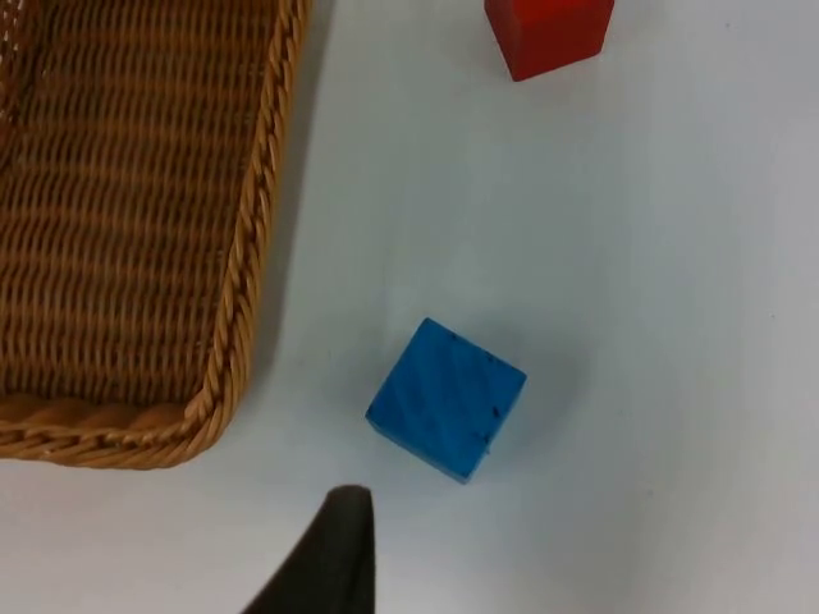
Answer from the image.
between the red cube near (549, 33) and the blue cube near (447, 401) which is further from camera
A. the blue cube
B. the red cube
B
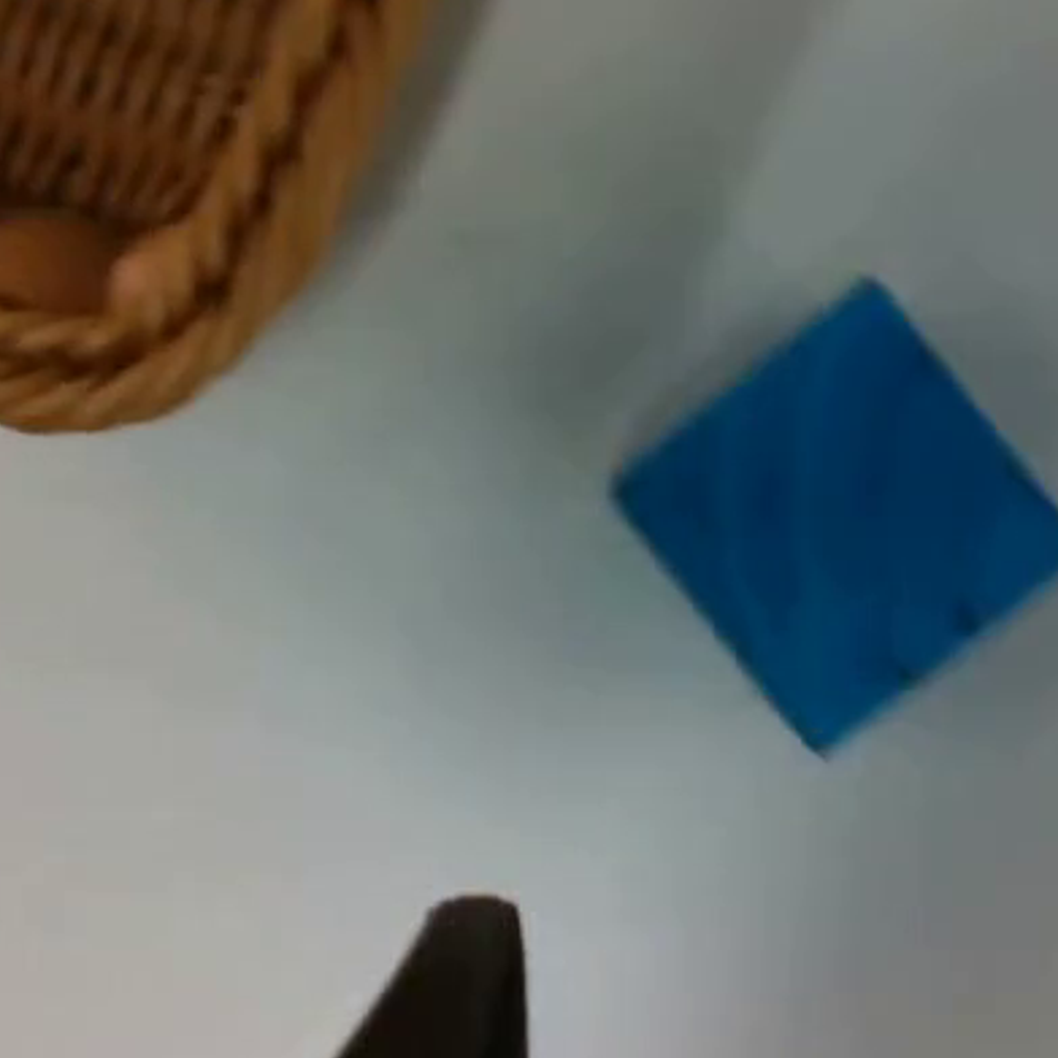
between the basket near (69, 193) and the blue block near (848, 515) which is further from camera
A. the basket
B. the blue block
A
